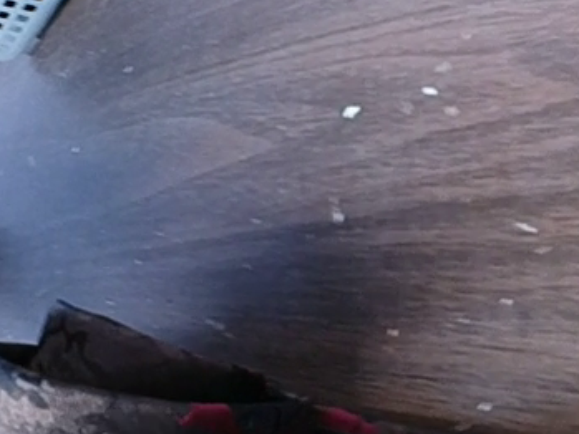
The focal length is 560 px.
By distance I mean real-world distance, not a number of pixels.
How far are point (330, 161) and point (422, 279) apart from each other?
1.54 inches

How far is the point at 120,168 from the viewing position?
0.210m

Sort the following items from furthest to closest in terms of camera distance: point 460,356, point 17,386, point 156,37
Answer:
point 156,37 → point 460,356 → point 17,386

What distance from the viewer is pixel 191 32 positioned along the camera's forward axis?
0.648ft

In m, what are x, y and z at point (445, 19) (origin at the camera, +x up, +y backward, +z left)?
(0.046, -0.120, -0.035)

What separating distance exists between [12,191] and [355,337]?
262 mm

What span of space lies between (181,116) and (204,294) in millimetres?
65

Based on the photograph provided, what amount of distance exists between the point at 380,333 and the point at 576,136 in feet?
0.181

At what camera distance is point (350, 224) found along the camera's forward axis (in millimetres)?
126

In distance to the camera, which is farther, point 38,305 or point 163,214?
point 38,305

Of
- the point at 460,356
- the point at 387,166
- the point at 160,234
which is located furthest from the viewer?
the point at 160,234

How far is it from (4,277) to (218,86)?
0.187 metres

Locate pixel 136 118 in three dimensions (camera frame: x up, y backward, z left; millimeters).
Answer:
(38, -210, 59)

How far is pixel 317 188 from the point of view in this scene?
0.135m

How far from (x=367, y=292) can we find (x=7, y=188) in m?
0.274

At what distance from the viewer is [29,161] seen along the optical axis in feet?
0.967

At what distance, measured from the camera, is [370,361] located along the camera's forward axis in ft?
0.371

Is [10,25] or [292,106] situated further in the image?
[10,25]

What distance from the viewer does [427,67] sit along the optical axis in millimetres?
121

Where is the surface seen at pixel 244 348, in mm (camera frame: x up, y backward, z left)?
(-33, -140, 11)

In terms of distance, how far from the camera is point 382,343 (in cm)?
11.2

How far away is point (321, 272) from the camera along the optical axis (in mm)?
128

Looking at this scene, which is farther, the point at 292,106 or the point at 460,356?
the point at 292,106
